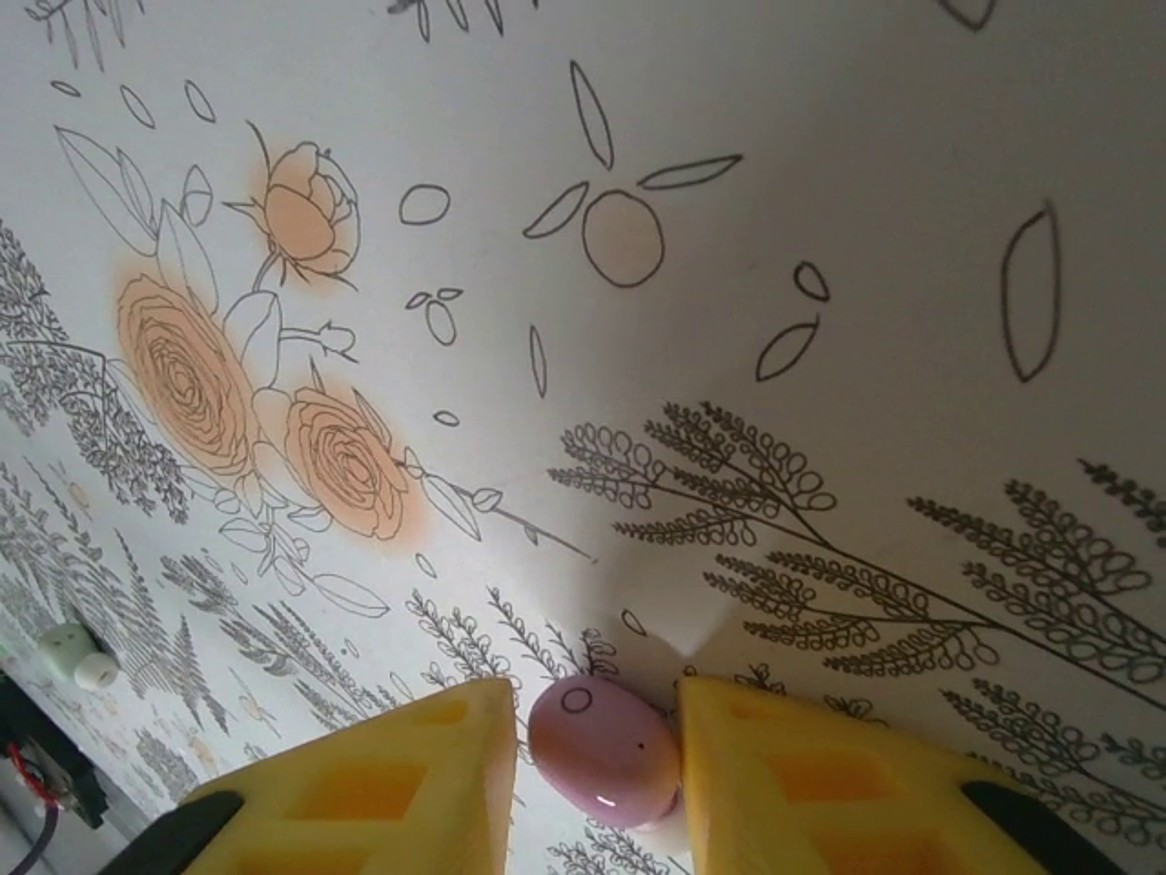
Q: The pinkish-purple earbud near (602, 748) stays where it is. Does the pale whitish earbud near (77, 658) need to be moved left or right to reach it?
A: Right
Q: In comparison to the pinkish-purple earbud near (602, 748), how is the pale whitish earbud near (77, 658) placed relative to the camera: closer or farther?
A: Farther
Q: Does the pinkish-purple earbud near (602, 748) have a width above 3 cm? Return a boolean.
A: False
